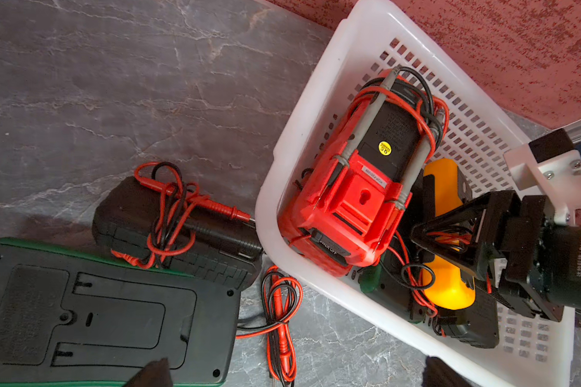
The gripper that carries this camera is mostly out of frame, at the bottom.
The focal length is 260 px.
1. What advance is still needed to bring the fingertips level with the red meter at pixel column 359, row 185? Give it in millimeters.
Approximately 133 millimeters.
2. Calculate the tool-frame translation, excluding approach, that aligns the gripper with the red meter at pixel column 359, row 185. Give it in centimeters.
5.1 centimeters right, then 2.0 centimeters up.
